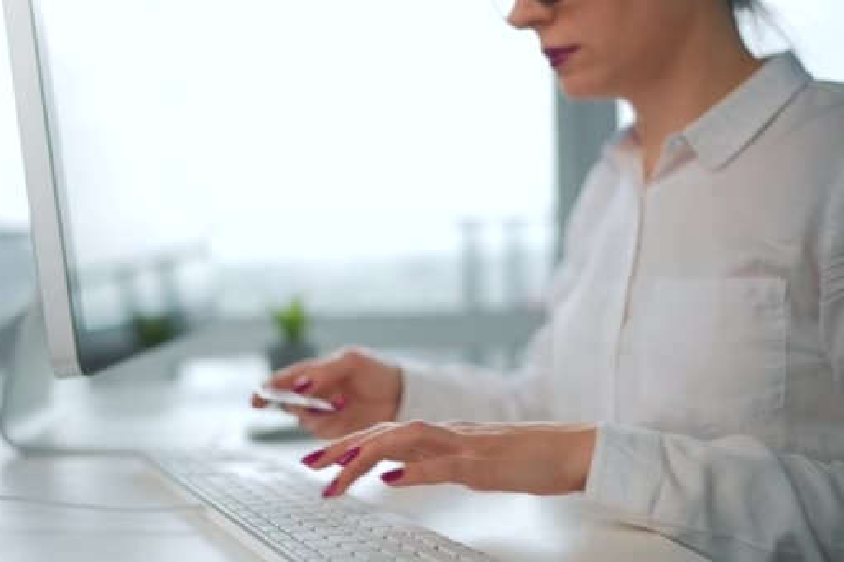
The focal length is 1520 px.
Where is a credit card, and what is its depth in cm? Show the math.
Position in the image: (293, 398)
Edges: (254, 391), (334, 408)
Apparent size = √((334 − 254)² + (408 − 391)²) = 82 px
Actual size ≈ 6.3 cm
Depth = focal length × actual size / apparent size = 1520 × 6.3 / 82 = 116.8 cm
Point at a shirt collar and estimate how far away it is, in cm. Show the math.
Position in the image: (731, 115)
Edges: (617, 165), (810, 76)
Apparent size = √((810 − 617)² + (165 − 76)²) = 213 px
Actual size ≈ 15.8 cm
Depth = focal length × actual size / apparent size = 1520 × 15.8 / 213 = 112.8 cm
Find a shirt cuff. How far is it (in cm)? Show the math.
Position in the image: (626, 469)
Edges: (626, 426), (626, 513)
Apparent size = 513 − 426 = 87 px
Actual size ≈ 5.4 cm
Depth = focal length × actual size / apparent size = 1520 × 5.4 / 87 = 94.3 cm
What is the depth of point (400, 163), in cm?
172.3
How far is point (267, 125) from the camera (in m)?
1.717
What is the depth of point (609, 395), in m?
1.192
